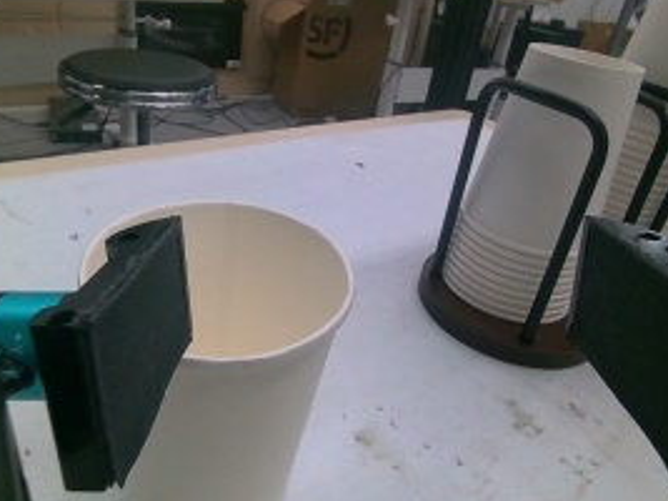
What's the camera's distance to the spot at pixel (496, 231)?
0.276 m
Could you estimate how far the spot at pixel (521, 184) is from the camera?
0.262 m
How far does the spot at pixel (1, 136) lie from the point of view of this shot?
1.954 m
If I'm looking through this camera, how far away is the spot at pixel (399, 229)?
0.390 m
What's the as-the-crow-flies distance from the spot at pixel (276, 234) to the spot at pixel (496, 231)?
0.140 m
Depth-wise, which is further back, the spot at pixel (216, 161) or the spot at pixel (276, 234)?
the spot at pixel (216, 161)
